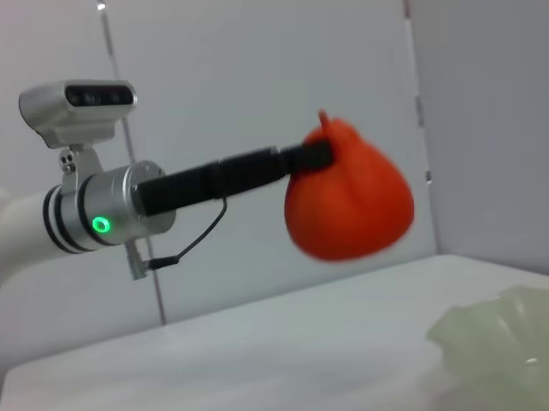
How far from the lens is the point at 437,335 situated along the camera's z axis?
500 millimetres

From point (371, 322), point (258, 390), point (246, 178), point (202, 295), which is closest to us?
point (246, 178)

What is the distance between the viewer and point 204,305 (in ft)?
2.87

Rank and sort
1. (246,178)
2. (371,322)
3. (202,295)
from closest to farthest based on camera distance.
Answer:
(246,178)
(371,322)
(202,295)

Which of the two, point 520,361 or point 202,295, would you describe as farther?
point 202,295

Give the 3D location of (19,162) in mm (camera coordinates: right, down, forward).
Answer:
(-293, -50, 783)

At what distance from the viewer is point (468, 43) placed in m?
0.81

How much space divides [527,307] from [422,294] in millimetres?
252

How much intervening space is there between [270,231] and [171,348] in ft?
0.71

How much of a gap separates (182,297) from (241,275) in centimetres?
8.2

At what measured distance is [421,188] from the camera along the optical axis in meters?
0.95

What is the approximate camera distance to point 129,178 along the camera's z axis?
18.70 inches

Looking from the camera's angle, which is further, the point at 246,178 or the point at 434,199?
the point at 434,199

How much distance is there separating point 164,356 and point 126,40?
14.50 inches

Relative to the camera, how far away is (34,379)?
0.73 m

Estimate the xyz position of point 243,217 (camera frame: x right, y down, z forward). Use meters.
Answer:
(-0.040, 0.016, 0.876)

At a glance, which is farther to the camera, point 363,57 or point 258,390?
point 363,57

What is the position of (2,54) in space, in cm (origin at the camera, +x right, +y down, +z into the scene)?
(-30.2, -16.9, 76.1)

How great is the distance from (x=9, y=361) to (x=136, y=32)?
416 mm

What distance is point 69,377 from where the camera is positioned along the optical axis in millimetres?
714

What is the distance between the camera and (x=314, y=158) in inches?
17.46

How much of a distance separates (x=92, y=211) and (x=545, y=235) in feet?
1.74

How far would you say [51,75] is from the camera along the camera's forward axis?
0.78 meters
